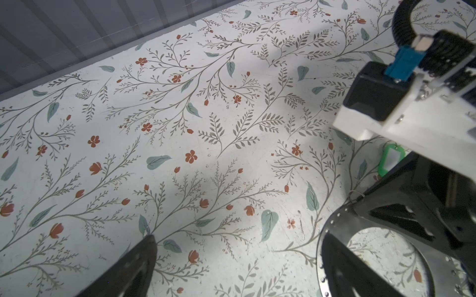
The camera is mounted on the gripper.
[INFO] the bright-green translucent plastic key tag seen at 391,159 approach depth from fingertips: 122 mm.
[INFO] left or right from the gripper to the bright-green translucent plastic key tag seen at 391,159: Right.
